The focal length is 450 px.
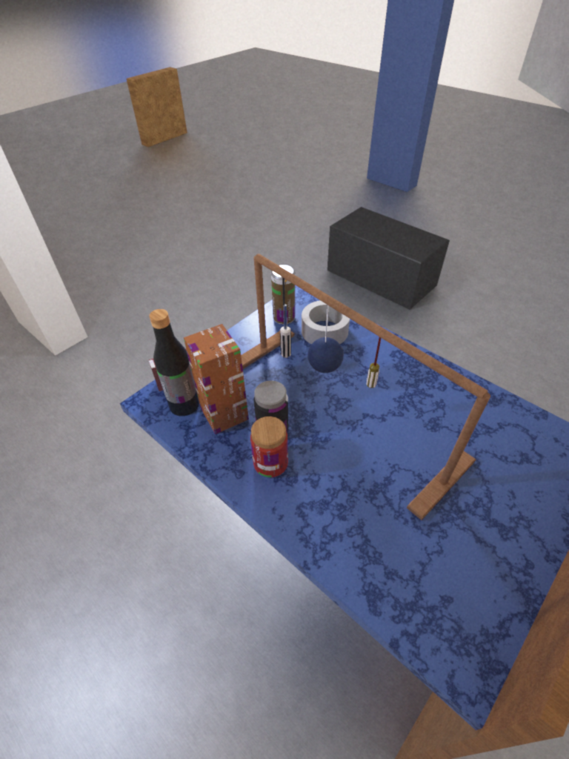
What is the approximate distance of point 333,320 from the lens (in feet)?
3.475

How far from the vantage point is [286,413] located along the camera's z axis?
80.2 cm

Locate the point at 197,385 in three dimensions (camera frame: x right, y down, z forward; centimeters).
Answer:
(-15.9, 1.2, 81.9)

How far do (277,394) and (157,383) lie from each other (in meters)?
0.281

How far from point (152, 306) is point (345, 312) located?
1.624 meters

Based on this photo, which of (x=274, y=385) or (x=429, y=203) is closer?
(x=274, y=385)

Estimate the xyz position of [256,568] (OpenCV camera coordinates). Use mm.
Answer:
(-81, 550, 1306)

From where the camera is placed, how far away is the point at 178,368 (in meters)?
0.790

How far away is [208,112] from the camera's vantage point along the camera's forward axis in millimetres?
4036

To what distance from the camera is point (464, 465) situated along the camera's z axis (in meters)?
0.782

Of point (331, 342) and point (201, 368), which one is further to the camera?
point (331, 342)

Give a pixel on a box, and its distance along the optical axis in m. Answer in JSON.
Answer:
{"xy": [218, 376], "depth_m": 0.750}

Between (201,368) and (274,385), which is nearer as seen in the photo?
(201,368)

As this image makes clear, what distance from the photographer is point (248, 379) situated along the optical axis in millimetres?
945

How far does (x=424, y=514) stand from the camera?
0.722 meters

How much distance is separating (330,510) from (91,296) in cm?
189.3

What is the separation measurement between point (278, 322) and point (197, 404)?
295 mm

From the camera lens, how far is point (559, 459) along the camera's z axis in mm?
801
